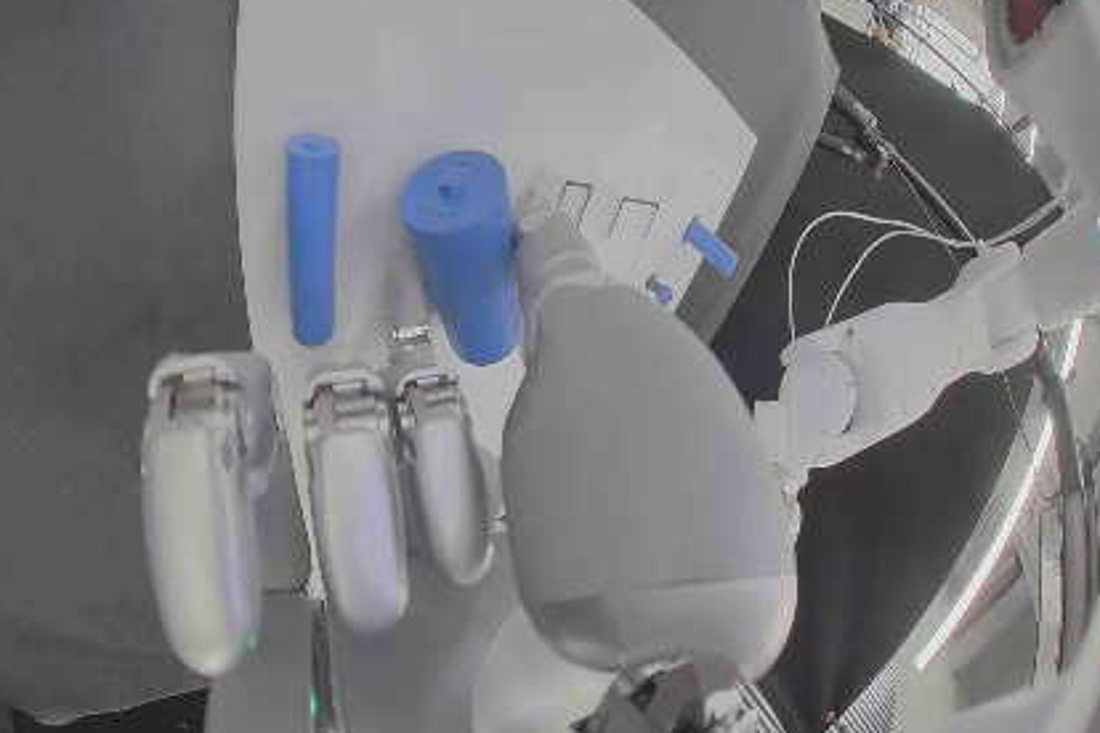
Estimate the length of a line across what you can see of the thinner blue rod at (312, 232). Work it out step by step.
True span ≈ 4.9 cm
Edges: (312, 136), (312, 343)
Span in pixels = 343 - 136 = 207 px
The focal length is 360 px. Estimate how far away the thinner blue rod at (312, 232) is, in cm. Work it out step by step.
Depth = focal length × true span / span in pixels = 360 × 4.9 / 207 = 8.5 cm
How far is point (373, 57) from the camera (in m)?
0.08
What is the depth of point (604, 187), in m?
0.17
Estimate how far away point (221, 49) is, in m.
0.06
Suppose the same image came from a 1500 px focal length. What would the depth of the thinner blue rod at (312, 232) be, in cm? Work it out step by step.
Depth = focal length × true span / span in pixels = 1500 × 4.9 / 207 = 35.5 cm
